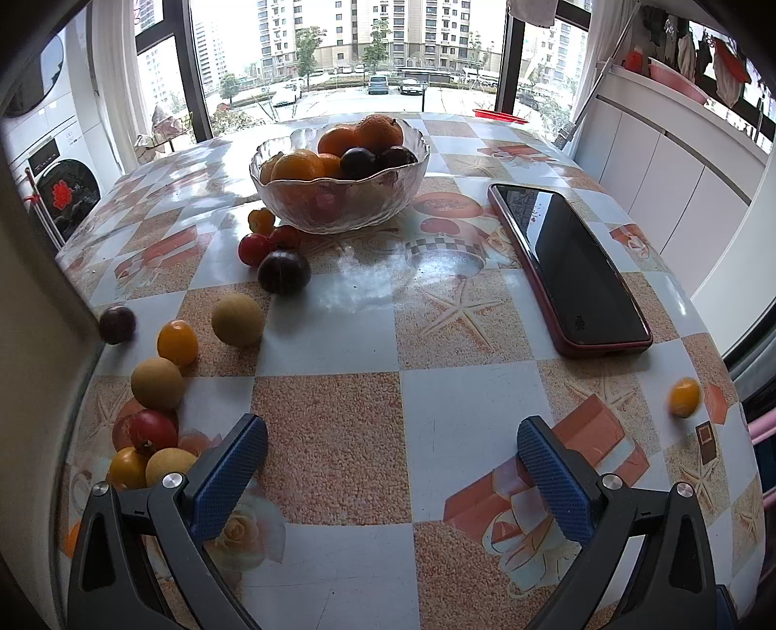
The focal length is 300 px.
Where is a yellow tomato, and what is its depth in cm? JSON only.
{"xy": [177, 342], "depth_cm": 12.0}
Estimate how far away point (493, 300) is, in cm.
15.5
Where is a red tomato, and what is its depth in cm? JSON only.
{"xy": [153, 430], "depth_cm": 9.3}
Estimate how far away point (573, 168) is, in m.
0.279
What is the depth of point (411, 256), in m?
0.175
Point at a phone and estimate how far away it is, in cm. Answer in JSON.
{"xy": [573, 262], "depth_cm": 16.4}
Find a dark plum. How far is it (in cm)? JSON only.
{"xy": [284, 272], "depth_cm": 14.2}
